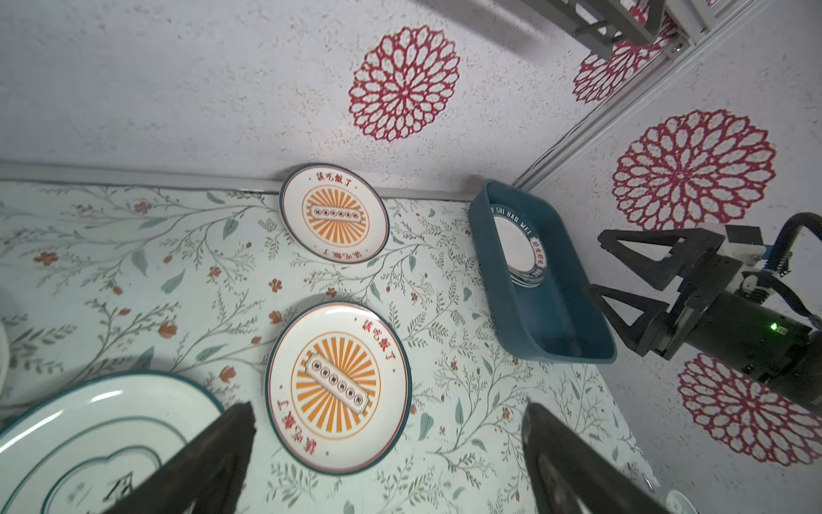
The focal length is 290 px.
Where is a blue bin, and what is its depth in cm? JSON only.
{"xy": [552, 327], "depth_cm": 58.7}
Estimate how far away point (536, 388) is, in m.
0.49
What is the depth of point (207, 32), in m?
0.29
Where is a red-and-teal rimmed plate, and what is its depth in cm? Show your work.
Pixel: (338, 375)
Edge pixels: (265, 388), (411, 388)
Size in the image = 411 − 265 = 146 px
Physical size ≈ 17.6 cm
Depth = focal length × physical size ÷ size in the image = 290 × 17.6 ÷ 146 = 35.0 cm
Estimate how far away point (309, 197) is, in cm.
45.5
